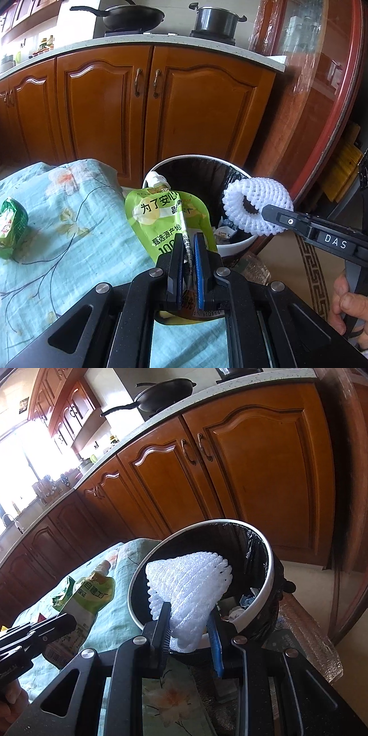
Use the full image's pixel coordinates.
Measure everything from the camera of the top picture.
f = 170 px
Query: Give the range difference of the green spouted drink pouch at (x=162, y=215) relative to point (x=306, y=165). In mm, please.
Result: approx. -269mm
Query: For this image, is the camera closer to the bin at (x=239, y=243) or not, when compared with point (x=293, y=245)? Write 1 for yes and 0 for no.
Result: 1
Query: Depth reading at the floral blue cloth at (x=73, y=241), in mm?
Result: approx. 188mm
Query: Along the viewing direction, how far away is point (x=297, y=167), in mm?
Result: approx. 574mm
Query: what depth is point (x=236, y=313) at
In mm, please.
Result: approx. 48mm
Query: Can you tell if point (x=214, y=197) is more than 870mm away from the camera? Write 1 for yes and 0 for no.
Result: 0
